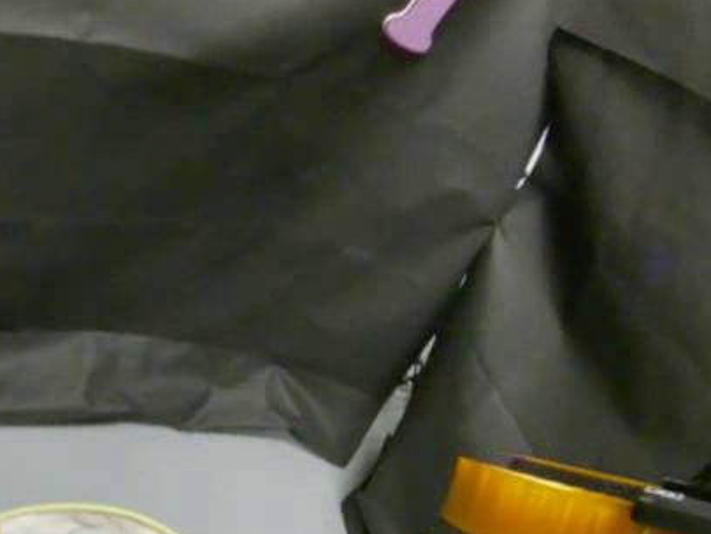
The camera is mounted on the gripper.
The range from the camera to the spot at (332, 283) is 102 centimeters.
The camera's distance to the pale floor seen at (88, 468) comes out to 95 centimeters.
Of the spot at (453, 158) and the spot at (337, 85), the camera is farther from the spot at (453, 158).
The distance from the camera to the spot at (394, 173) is 92 centimeters.
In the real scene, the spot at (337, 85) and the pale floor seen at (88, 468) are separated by 92 centimeters, point to point.
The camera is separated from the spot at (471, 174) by 99 centimeters.
